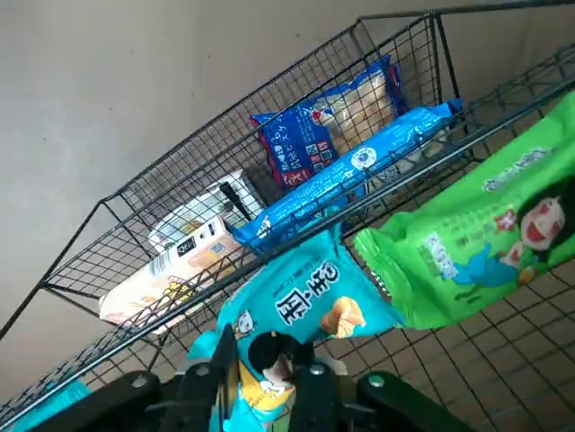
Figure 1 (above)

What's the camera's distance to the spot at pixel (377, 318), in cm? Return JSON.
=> {"value_cm": 13.3}
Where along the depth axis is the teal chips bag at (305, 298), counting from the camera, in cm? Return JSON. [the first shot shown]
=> {"value_cm": 13.3}
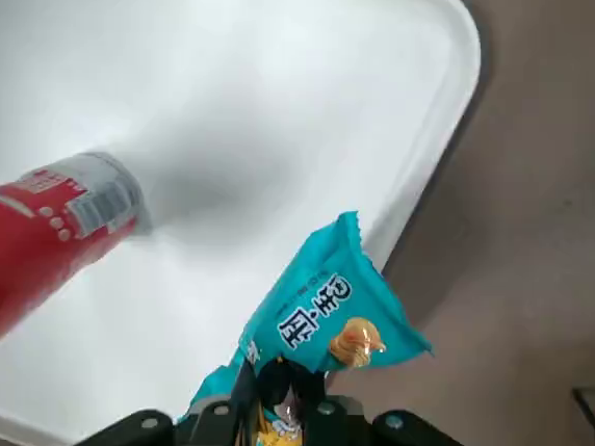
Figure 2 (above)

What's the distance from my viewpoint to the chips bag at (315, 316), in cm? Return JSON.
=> {"value_cm": 12.8}
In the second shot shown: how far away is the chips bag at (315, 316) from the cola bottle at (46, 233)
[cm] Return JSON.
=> {"value_cm": 11.8}
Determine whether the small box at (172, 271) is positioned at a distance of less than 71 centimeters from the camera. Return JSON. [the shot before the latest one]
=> {"value": true}
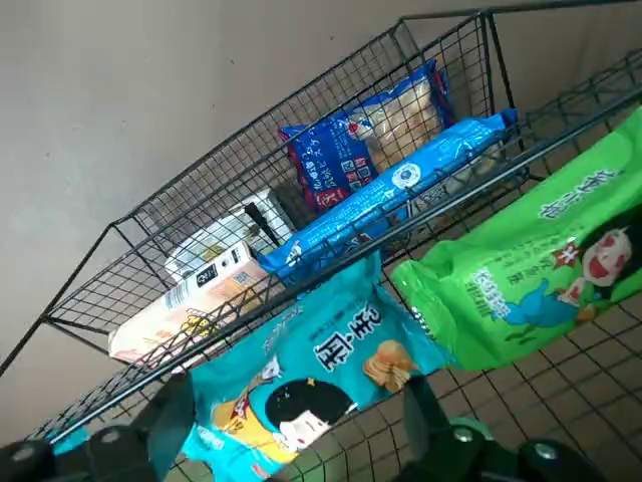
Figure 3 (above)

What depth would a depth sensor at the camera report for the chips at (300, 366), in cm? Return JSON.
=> {"value_cm": 13.4}
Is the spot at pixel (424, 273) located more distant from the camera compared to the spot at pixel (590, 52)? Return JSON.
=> {"value": false}
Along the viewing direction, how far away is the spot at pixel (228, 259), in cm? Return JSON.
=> {"value_cm": 32.5}
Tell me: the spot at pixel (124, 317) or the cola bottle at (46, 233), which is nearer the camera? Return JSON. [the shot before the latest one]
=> {"value": "cola bottle at (46, 233)"}
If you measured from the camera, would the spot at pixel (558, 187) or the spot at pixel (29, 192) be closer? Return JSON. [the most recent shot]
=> {"value": "spot at pixel (558, 187)"}
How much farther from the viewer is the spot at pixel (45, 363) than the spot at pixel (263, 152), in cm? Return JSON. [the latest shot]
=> {"value_cm": 8.7}
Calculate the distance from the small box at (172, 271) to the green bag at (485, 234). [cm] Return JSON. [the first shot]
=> {"value_cm": 27.4}
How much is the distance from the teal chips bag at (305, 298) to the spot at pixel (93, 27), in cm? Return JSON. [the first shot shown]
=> {"value_cm": 49.8}
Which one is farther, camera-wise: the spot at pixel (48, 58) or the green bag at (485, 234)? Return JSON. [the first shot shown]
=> {"value": "spot at pixel (48, 58)"}
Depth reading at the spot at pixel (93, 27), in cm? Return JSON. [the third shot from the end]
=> {"value_cm": 45.2}
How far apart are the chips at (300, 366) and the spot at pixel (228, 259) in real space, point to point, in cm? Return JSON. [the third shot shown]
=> {"value_cm": 20.5}
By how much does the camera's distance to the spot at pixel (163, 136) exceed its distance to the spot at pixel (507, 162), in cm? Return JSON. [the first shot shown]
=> {"value_cm": 36.0}
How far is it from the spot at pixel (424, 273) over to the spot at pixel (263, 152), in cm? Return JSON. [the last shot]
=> {"value_cm": 38.0}
